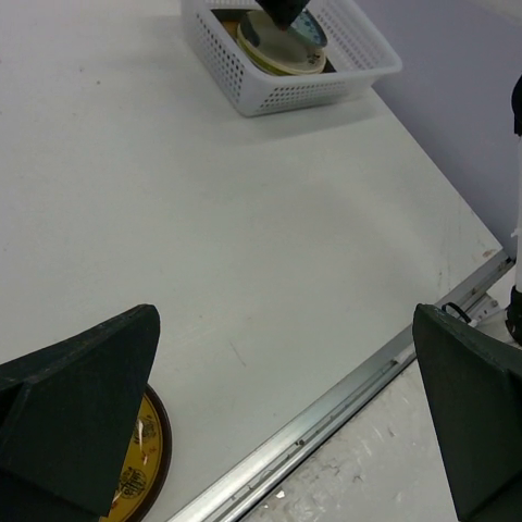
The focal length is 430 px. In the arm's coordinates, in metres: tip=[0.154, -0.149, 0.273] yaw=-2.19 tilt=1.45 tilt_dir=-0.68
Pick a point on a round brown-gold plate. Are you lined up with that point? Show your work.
Round brown-gold plate: pixel (147, 462)
Going straight down, the gripper lands at: (152, 440)
Error right in the picture ≈ -0.001 m
Error up in the picture ≈ -0.018 m
Picture right, in the arm's axes = (cos(yaw), sin(yaw)) = (cos(-2.19), sin(-2.19)) = (-0.580, -0.814)
Picture up, in the arm's axes = (-sin(yaw), cos(yaw)) = (0.814, -0.580)
Move = error right × picture right + error up × picture up = -0.001 × (-0.580, -0.814) + (-0.018) × (0.814, -0.580) = (-0.014, 0.011) m
Goal = tip + move = (0.154, -0.149) + (-0.014, 0.011) = (0.140, -0.138) m
Length of the move = √((-0.014)² + 0.011²) = 0.018 m
Lined up (within 0.02 m)? 0.018 < 0.02, so yes
